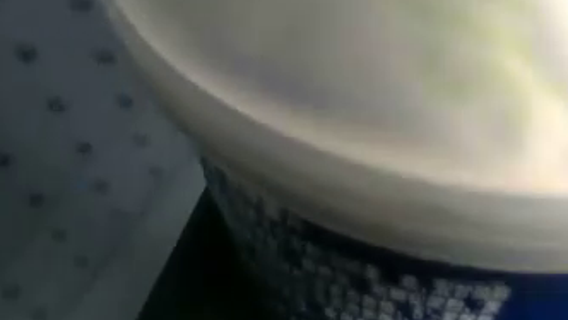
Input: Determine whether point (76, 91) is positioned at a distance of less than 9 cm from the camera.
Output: no
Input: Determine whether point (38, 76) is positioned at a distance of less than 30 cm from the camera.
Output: yes
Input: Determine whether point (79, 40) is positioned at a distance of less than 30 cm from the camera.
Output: yes
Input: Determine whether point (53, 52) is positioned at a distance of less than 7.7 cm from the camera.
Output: no
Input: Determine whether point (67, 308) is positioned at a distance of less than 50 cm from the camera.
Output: yes
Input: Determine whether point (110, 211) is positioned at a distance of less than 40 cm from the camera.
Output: yes
